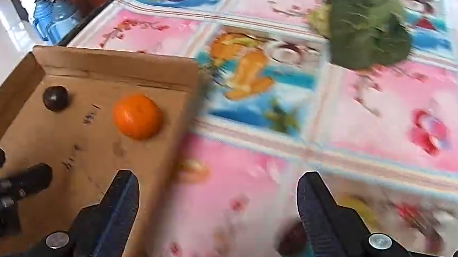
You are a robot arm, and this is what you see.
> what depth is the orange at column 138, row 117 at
24.8cm
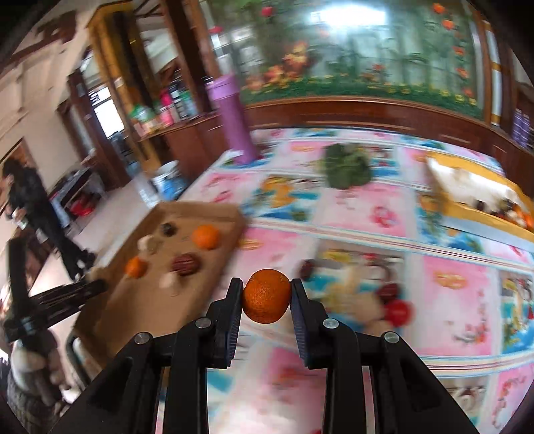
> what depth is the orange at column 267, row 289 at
11.0cm
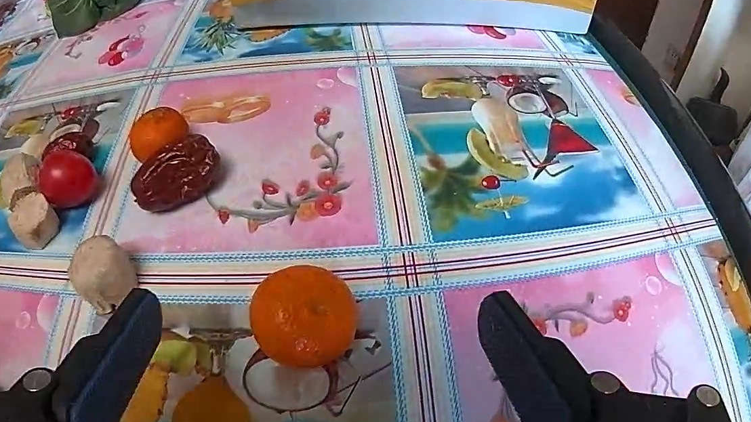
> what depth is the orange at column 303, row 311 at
12.6cm
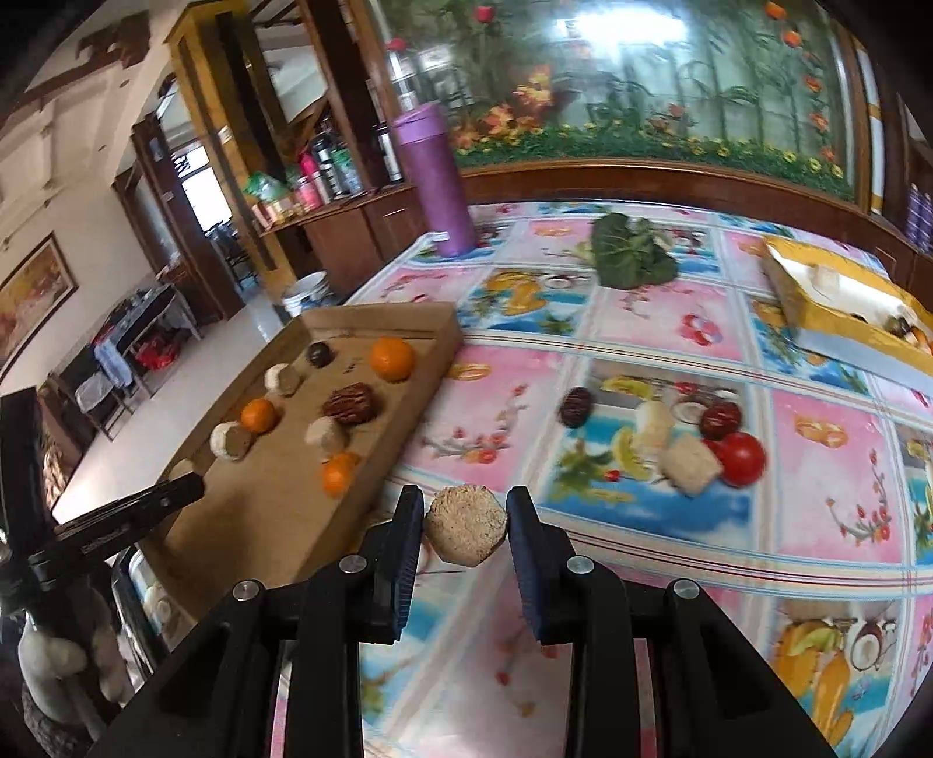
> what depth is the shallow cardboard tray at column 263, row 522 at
21.9cm
